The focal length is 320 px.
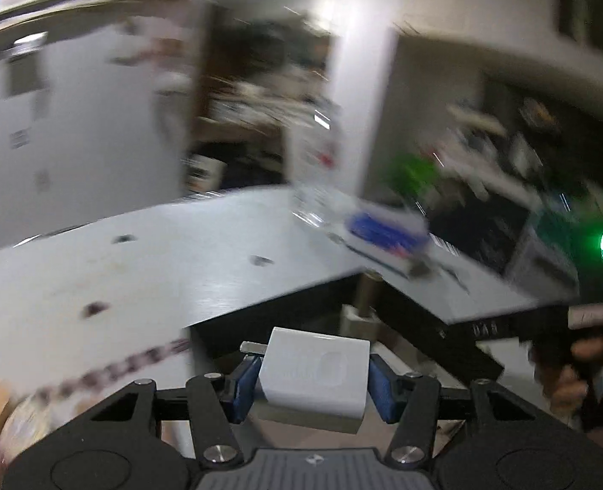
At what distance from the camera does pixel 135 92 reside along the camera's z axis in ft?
3.066

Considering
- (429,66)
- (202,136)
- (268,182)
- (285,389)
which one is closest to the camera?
(285,389)

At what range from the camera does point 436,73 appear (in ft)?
5.919

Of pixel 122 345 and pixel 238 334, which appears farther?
pixel 122 345

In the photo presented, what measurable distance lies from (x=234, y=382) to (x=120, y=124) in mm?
1167

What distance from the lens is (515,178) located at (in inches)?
50.27

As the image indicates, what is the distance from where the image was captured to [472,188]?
57.68 inches

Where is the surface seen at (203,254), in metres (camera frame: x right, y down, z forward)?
(-0.138, 0.011, 0.438)

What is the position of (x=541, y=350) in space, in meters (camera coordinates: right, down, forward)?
(0.174, 0.070, 0.172)

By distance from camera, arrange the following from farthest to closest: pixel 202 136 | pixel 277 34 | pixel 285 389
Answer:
pixel 277 34
pixel 202 136
pixel 285 389

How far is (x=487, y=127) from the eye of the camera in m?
1.386

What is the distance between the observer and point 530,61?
1.048 meters

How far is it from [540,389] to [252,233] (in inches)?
18.95

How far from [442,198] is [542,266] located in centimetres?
66.5

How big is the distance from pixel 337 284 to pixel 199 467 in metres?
0.260

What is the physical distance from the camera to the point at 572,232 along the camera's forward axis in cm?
103.9

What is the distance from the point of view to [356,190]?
1937mm

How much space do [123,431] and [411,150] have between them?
2275 mm

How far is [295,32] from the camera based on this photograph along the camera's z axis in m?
2.611

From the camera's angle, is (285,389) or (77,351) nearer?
(285,389)

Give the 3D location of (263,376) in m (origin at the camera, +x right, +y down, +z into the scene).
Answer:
(-0.016, 0.052, 0.119)

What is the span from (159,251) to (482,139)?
5.300ft
